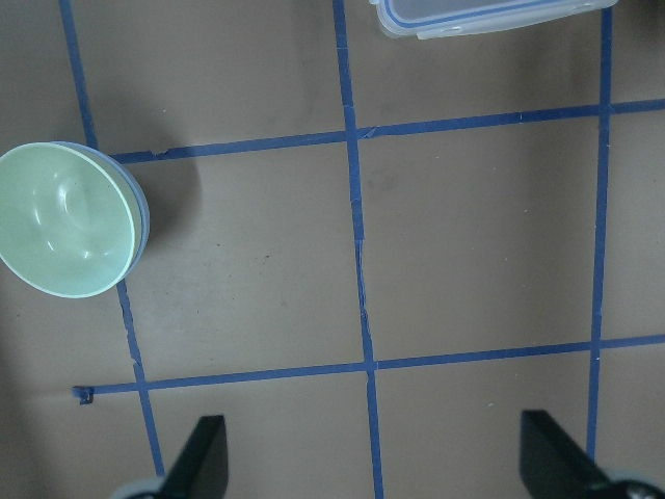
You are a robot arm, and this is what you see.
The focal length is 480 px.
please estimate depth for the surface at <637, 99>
17.6 in
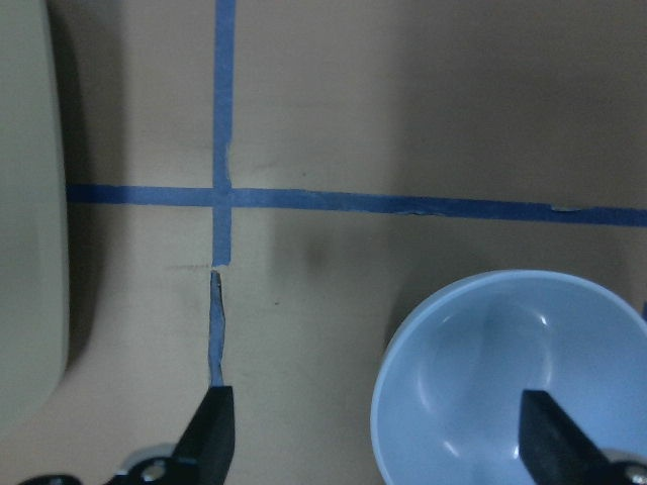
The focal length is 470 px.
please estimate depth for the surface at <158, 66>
9.6 in
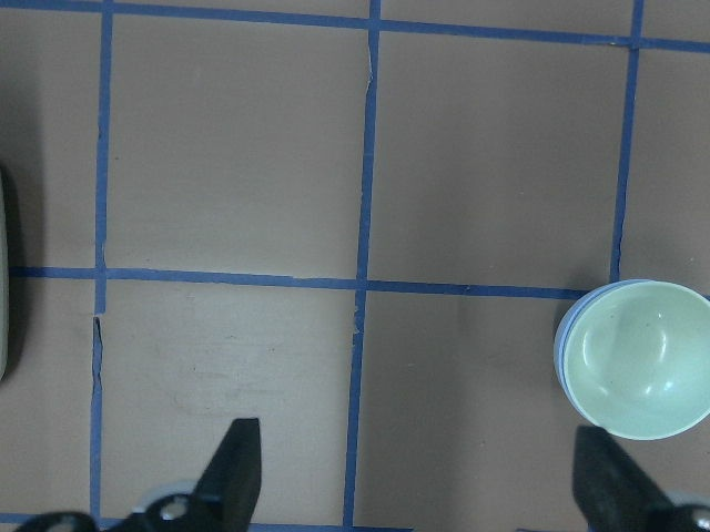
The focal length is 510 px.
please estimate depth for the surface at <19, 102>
18.4 in
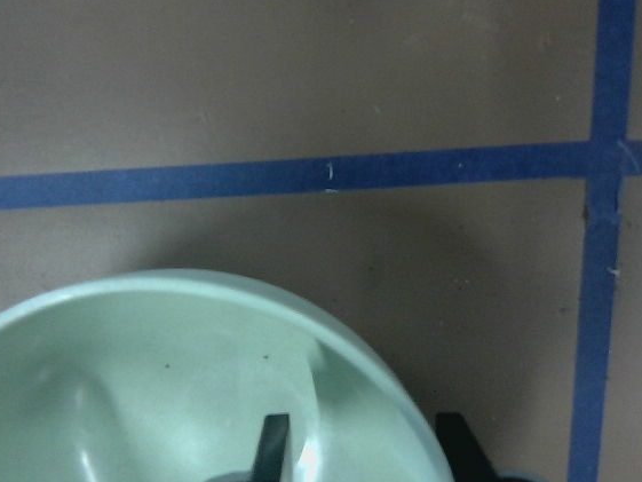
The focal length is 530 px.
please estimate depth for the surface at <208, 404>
6.5 in
